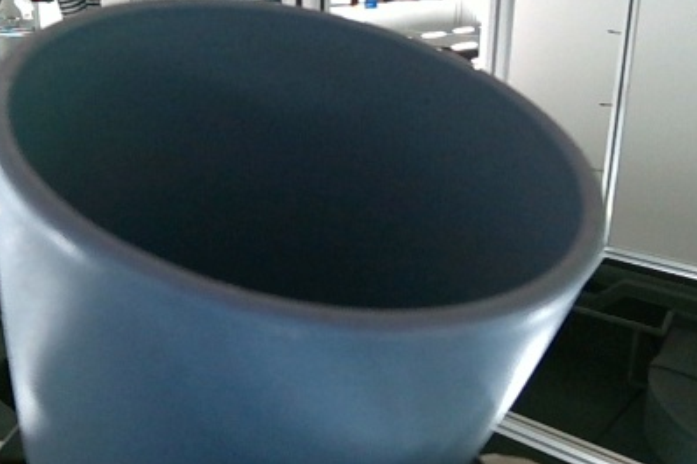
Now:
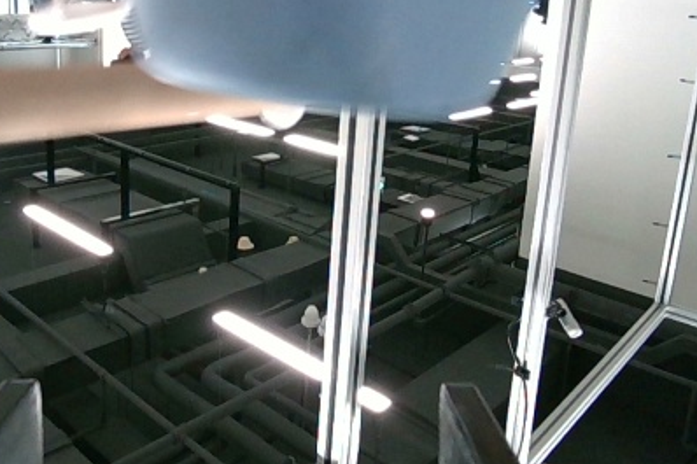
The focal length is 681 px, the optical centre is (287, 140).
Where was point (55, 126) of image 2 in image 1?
out of view
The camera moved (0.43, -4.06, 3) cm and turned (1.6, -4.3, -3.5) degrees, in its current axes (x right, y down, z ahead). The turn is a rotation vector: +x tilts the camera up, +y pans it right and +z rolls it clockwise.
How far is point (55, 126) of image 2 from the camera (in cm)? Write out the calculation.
Same point in image 1: out of view, so can't triangulate
Depth by eye ≈ 13.5 cm
